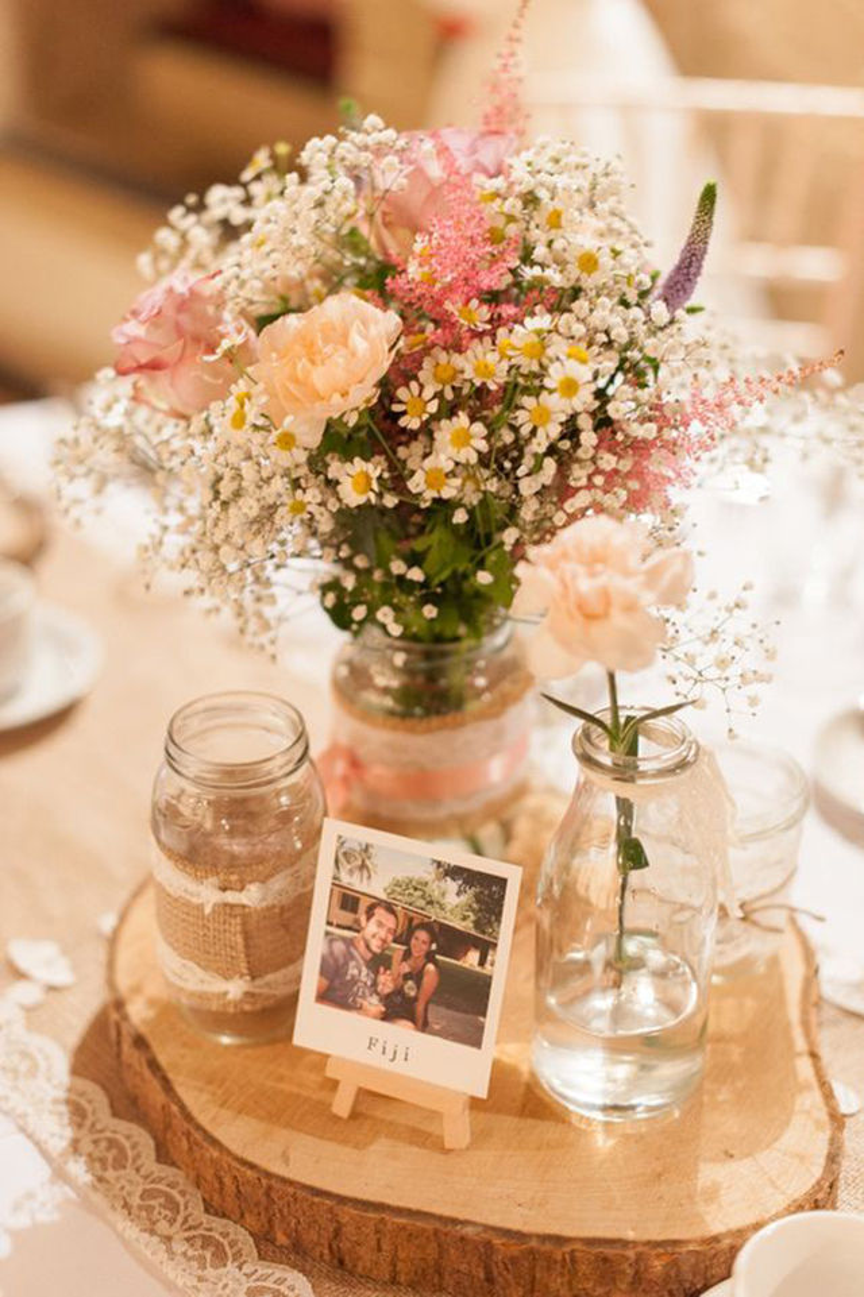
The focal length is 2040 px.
How far off is the clear glass jar at (627,927) from whoever took this picture in cm? Answer in a sentence. Answer: Measured from the camera, the clear glass jar at (627,927) is 81.9 cm away.
Let me know the depth of the polaroid photo at (408,957). In cm, please. Answer in a sentence. Answer: The camera depth at the polaroid photo at (408,957) is 83.0 cm.
So how far away from us is the wooden tree slice at (516,1153) in this picture in cm? Answer in a sentence. Answer: The range from the camera to the wooden tree slice at (516,1153) is 83.8 cm.
Where along the depth axis is the flower arrangement at (401,374), counting from the camera in cm? Tell me briefly. Answer: The flower arrangement at (401,374) sits 83.2 cm from the camera.
The glass jar with burlap at (235,863) — depth in cm? Answer in a sentence. Answer: The range from the camera to the glass jar with burlap at (235,863) is 85.5 cm.
Which has the lower depth value, the spot at pixel (315,690) or the glass tumbler at (760,853)? Answer in a sentence. Answer: Comparing the spot at pixel (315,690) and the glass tumbler at (760,853), the smaller distance from the camera belongs to the glass tumbler at (760,853).
Find out if the spot at pixel (389,150) is farther than 36 cm from the camera Answer: Yes.
